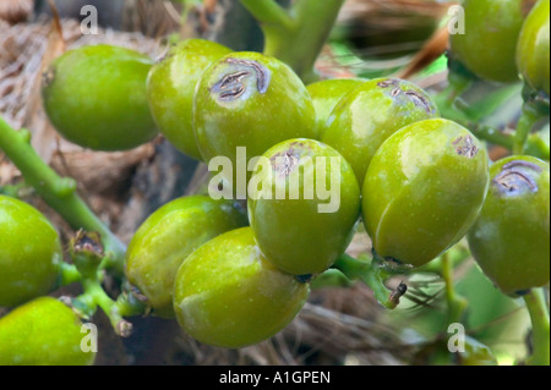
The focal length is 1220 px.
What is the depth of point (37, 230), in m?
0.403
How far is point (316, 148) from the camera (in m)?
0.340
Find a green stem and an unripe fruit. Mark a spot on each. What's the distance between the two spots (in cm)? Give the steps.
Green stem: at (369, 279), depth ~ 35.3 cm
Unripe fruit: at (424, 190), depth ~ 33.4 cm
Offset in the image plane ~ 2.9 cm
Depth offset = 35.3 - 33.4 = 1.9 cm
Distance = sqrt(offset in the image plane**2 + depth offset**2) = sqrt(2.9**2 + 1.9**2) = 3.5 cm
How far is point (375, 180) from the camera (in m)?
0.340
